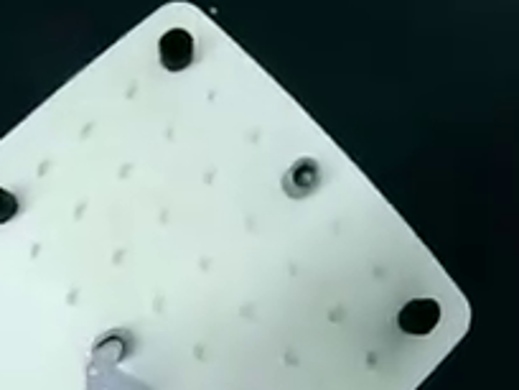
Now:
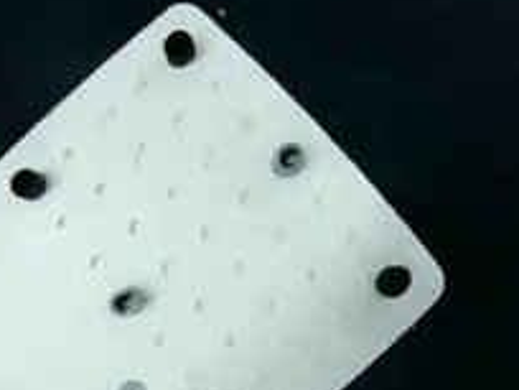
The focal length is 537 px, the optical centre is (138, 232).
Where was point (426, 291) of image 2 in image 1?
[454, 326]
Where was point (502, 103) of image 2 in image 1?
out of view
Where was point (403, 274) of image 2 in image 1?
[430, 308]
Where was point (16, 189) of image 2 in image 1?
out of view
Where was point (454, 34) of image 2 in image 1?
[469, 43]
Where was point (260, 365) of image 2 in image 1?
out of view
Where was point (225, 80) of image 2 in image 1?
[226, 86]
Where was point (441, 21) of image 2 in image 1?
[456, 29]
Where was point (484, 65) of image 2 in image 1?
[501, 76]
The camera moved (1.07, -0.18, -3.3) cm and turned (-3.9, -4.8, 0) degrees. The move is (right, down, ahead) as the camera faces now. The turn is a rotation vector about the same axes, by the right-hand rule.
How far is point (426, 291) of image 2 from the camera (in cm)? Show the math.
Match in image 1: (454, 326)
Lens distortion: too large to triangulate
Estimated depth ≈ 18.5 cm
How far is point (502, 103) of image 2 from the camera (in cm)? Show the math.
Match in image 1: out of view, so can't triangulate
Estimated depth ≈ 18.9 cm
